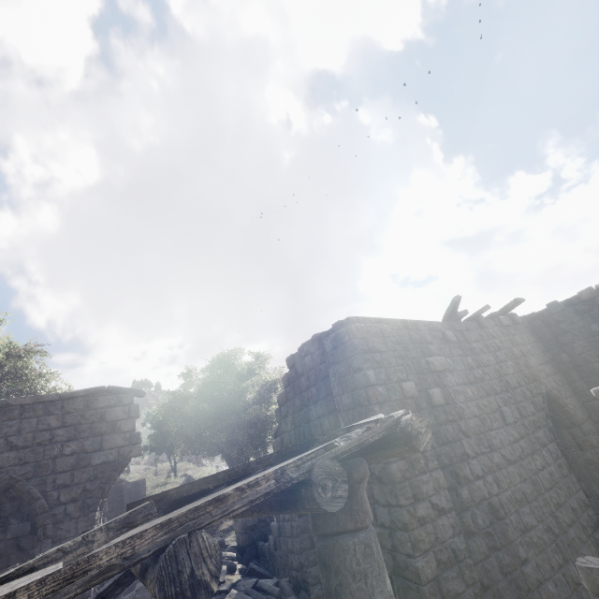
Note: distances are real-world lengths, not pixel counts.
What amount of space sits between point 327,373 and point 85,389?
318 inches

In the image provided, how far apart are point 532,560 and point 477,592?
228 centimetres

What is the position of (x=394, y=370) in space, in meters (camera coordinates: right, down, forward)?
(2.18, 1.62, 6.86)

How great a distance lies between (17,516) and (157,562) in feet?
45.0

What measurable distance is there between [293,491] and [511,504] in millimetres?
7784

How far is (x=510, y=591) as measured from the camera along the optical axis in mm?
5922

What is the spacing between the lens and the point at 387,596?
213cm

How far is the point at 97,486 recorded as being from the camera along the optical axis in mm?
8906

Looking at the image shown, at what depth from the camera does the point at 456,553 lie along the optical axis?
17.8 feet

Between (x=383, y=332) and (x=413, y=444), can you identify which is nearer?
(x=413, y=444)

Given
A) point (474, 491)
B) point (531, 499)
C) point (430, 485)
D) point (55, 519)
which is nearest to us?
point (430, 485)

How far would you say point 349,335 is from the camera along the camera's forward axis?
6906 millimetres

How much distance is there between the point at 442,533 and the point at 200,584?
5974mm

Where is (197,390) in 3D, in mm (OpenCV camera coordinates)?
(-7507, 6746, 22141)

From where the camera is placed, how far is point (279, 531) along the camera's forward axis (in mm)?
10039

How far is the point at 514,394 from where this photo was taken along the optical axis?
932 cm

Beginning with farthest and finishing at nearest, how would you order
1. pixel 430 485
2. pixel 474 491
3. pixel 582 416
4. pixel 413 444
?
pixel 582 416 → pixel 474 491 → pixel 430 485 → pixel 413 444

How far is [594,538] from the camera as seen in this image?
768 centimetres

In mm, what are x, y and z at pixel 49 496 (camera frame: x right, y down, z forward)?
(-6981, 5494, 8352)

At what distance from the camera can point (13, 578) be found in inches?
69.6

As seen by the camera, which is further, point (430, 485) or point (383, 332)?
point (383, 332)

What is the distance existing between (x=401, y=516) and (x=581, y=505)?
21.7 ft

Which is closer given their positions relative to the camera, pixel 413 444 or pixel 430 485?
pixel 413 444
